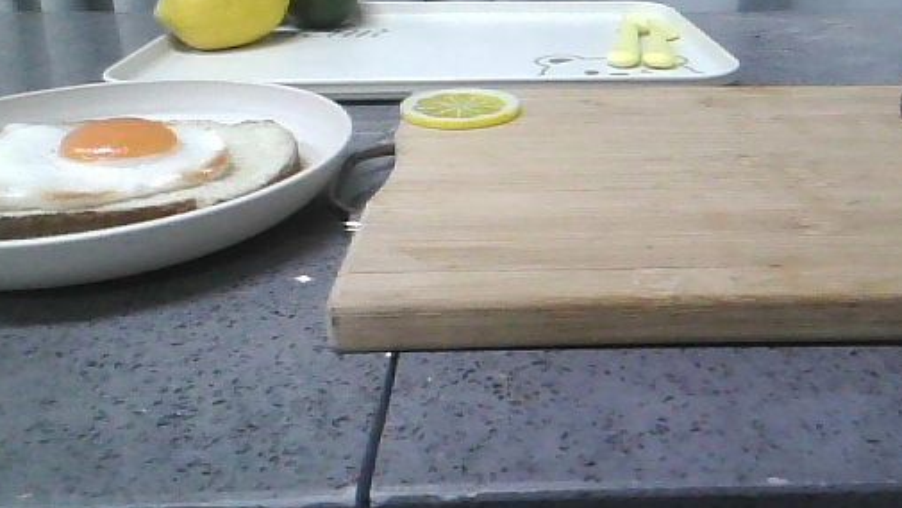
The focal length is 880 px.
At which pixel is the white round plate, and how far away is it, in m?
(141, 245), 0.276 m
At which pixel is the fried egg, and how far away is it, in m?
(102, 154), 0.333 m
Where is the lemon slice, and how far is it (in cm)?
(495, 110), 41.2 cm
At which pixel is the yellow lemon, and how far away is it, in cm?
(215, 0), 58.9 cm
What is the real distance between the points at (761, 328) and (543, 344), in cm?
6.5
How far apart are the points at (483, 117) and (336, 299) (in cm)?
17.3
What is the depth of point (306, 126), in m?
0.40
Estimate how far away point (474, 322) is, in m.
0.26
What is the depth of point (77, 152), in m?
0.33
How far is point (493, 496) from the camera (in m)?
0.21
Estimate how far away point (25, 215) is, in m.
0.31
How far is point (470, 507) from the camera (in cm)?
20.7
